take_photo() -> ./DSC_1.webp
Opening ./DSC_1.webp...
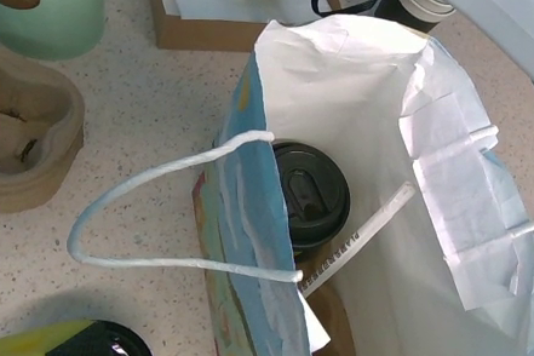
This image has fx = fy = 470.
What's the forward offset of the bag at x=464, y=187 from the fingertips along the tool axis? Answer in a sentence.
Along the tool axis, the bag at x=464, y=187 sits beyond the tool tip by 18.8 centimetres.
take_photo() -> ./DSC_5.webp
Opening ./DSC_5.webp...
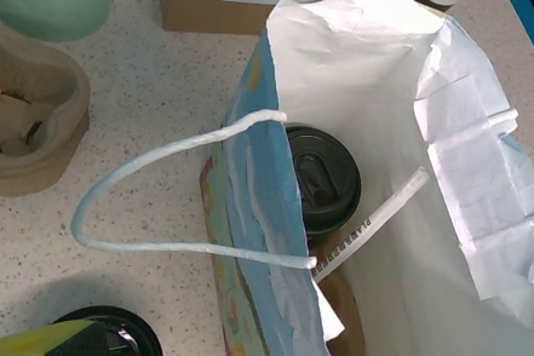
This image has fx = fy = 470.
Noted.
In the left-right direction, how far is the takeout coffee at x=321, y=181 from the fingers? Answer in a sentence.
The off-center distance of the takeout coffee at x=321, y=181 from the gripper centerline is 1.3 centimetres to the left.
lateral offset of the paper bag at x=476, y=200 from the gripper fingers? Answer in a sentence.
The side-to-side move that centers the gripper on the paper bag at x=476, y=200 is 8.2 centimetres to the right.
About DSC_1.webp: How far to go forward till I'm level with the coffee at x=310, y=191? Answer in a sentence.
The approach depth from the fingertips to the coffee at x=310, y=191 is about 25.2 centimetres.
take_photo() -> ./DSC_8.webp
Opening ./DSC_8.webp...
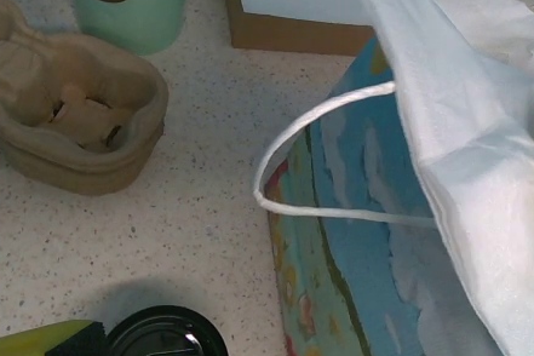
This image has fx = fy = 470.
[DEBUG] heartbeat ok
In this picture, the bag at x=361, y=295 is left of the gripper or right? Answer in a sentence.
With the gripper as reference, the bag at x=361, y=295 sits to the right.
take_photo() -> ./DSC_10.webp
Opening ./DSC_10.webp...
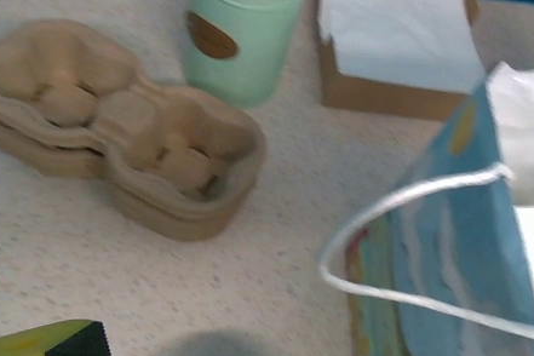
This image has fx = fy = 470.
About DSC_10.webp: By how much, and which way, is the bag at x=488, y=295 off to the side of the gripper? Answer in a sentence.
I need to move sideways to line up with the bag at x=488, y=295, and the move is 6.4 centimetres to the right.
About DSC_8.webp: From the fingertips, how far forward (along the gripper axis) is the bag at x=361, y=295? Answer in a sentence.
Ignoring sideways offset, the bag at x=361, y=295 is ahead of the fingertips along the tool axis by 13.0 centimetres.
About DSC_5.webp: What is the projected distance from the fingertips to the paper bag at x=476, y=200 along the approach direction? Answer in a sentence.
The approach-axis offset between the TCP and the paper bag at x=476, y=200 is 17.6 centimetres.
